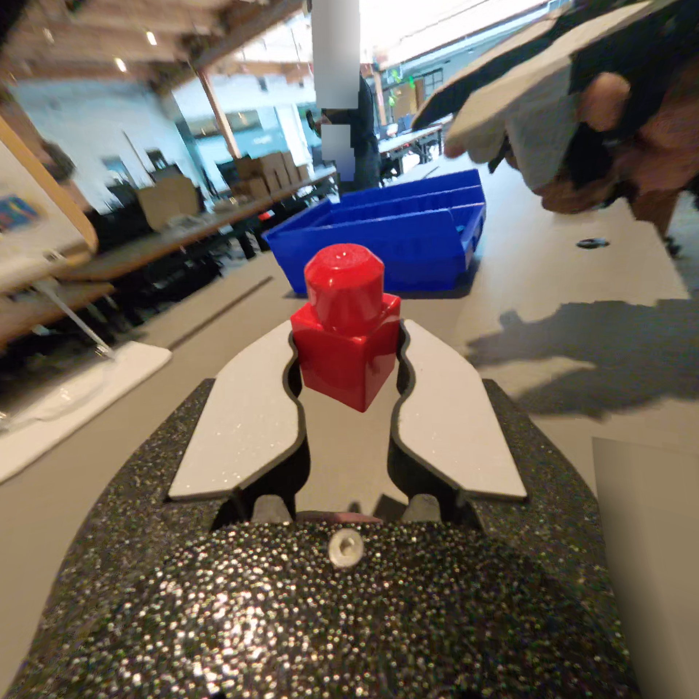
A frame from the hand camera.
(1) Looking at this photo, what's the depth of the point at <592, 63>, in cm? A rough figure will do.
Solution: Around 13 cm.
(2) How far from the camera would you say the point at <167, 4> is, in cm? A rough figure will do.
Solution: About 474 cm from the camera.
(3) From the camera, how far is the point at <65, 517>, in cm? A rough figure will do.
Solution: Looks like 24 cm.
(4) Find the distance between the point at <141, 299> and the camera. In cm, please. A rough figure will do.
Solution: Estimated at 195 cm.
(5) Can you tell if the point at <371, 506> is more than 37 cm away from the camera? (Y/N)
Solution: N
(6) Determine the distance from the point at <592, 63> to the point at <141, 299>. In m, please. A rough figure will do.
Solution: That's roughly 2.36 m.
